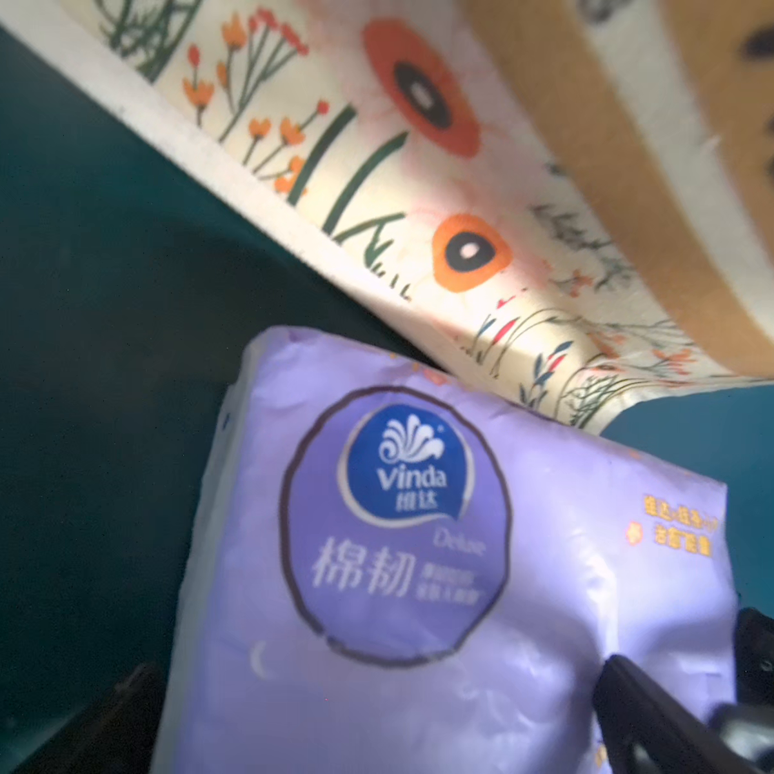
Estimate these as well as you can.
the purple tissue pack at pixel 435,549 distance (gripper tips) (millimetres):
27
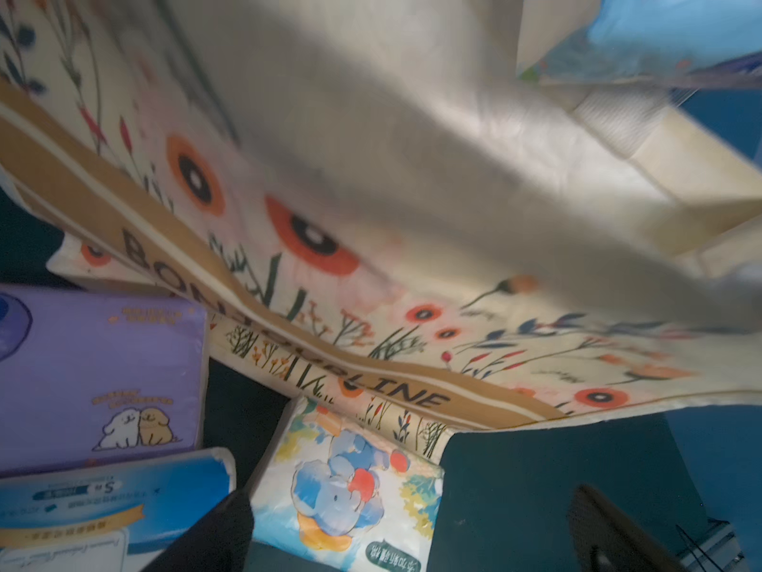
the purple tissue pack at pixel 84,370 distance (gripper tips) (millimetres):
200
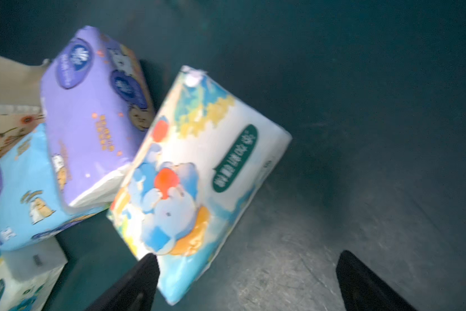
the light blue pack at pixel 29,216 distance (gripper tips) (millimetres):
258
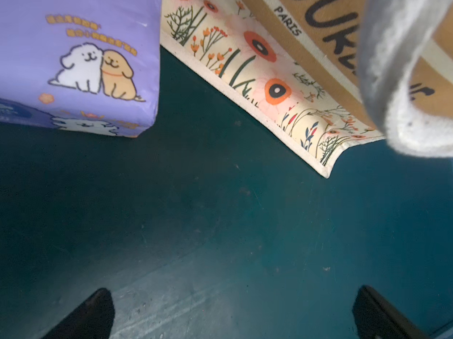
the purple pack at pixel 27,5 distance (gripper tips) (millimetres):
133
